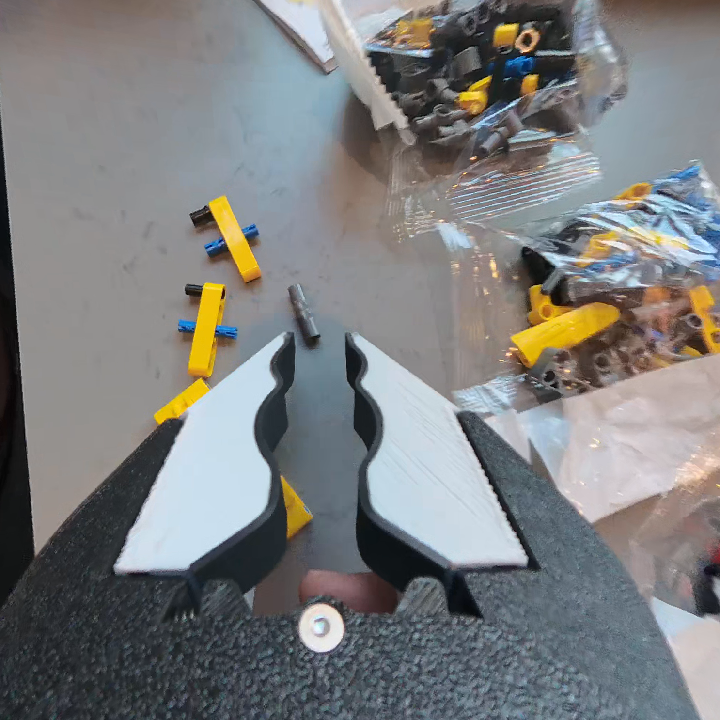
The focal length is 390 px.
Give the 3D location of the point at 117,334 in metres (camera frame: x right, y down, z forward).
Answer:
(-0.104, -0.011, 0.158)

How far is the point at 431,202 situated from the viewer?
0.568 ft

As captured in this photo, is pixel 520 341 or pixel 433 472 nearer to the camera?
pixel 433 472

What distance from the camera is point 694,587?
15.9cm

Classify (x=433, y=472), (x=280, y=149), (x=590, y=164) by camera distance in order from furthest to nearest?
(x=280, y=149)
(x=590, y=164)
(x=433, y=472)

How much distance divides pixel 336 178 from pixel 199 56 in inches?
3.57

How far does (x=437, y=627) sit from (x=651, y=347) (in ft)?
0.513

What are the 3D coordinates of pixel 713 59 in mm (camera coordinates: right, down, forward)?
(167, -144, 212)

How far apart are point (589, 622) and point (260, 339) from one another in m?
0.138

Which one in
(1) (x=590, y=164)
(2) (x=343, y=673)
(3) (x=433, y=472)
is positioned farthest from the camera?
(1) (x=590, y=164)

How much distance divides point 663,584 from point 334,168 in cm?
21.5

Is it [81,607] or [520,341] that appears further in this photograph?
[520,341]

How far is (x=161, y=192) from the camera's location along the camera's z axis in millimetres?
172

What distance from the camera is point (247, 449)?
8.3 centimetres

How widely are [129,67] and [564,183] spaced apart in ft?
0.660

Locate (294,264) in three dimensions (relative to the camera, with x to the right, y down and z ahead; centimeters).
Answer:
(-3.0, -4.2, 17.2)

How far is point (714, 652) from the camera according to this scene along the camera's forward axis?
5.02 inches

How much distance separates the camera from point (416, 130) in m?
0.170

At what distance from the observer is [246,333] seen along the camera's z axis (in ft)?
0.537

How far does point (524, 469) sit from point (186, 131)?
0.197 metres

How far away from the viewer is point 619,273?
16.1 centimetres

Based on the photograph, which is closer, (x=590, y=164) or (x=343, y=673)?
(x=343, y=673)

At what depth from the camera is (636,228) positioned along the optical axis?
0.547 feet
